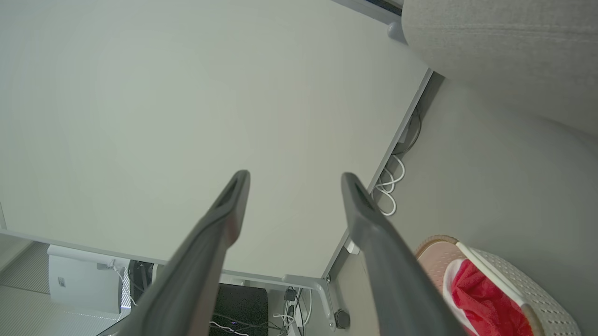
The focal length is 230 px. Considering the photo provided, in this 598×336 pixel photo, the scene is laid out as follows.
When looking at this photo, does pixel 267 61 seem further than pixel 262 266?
No

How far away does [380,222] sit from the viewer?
0.249 ft

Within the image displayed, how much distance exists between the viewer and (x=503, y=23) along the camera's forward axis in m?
0.181

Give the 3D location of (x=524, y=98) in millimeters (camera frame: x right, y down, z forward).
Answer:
(246, -75, 235)

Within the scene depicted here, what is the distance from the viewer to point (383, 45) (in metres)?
0.599

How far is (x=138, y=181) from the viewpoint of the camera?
69.1cm

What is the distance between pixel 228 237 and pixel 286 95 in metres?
0.591

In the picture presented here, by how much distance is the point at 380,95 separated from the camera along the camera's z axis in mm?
659

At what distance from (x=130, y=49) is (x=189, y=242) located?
0.672 m

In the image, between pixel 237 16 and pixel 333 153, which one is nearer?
pixel 237 16

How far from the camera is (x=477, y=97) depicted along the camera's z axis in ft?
1.828

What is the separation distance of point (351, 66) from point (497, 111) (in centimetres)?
36.1

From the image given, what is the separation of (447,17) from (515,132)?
1.203 ft

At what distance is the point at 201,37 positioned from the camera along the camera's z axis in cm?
54.4

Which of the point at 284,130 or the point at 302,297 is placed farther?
the point at 302,297

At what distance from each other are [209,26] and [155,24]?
12.4 centimetres

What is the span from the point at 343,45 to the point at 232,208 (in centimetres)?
62.2

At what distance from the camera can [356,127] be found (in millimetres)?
693

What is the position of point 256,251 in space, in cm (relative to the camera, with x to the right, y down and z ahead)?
(-15.7, 32.4, 86.8)

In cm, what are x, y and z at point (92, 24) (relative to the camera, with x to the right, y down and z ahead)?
(-47.7, -33.3, 50.2)

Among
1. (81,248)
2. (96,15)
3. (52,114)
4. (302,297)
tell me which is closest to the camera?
(96,15)

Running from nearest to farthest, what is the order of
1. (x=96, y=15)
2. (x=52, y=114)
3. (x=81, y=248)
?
(x=96, y=15)
(x=52, y=114)
(x=81, y=248)

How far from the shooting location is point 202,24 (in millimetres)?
533
